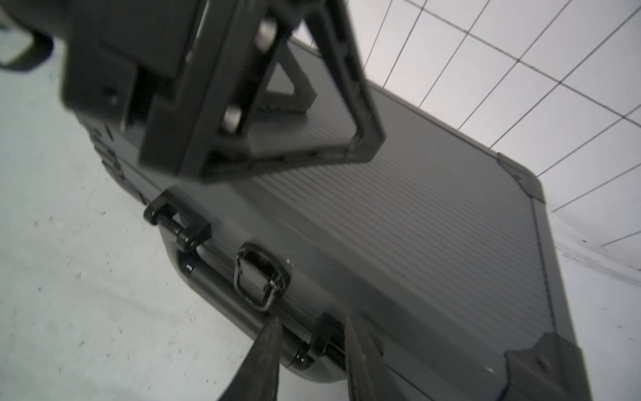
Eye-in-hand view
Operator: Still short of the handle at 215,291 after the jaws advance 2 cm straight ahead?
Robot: yes
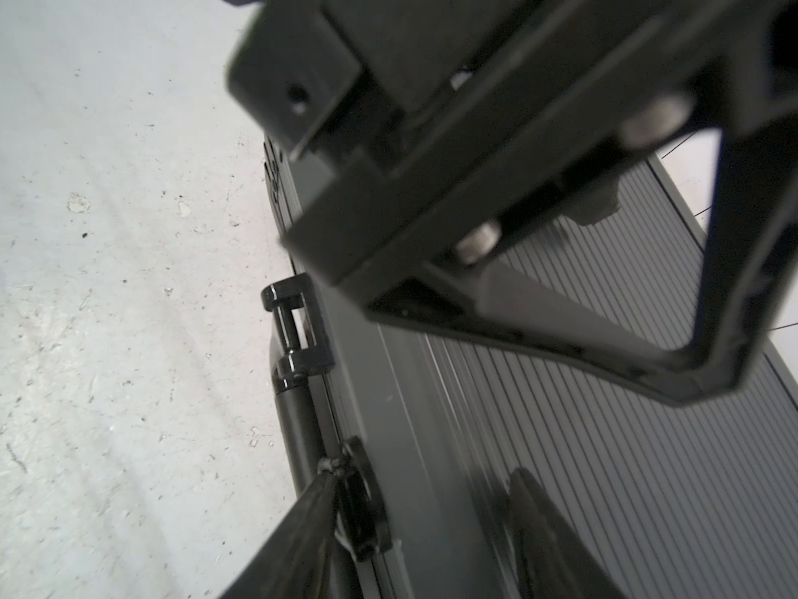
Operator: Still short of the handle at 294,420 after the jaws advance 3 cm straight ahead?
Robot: yes
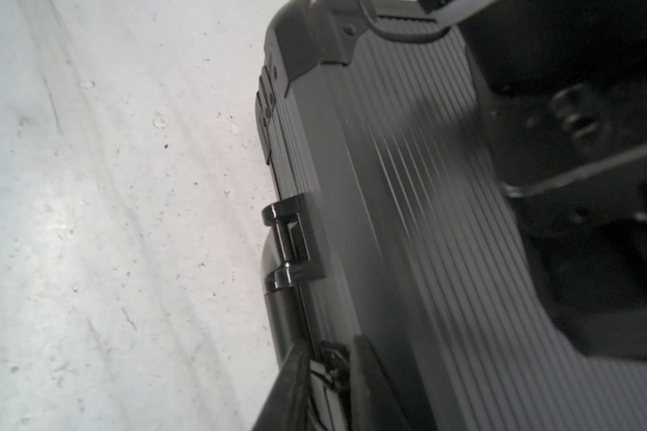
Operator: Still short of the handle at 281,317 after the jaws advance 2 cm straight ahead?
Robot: yes
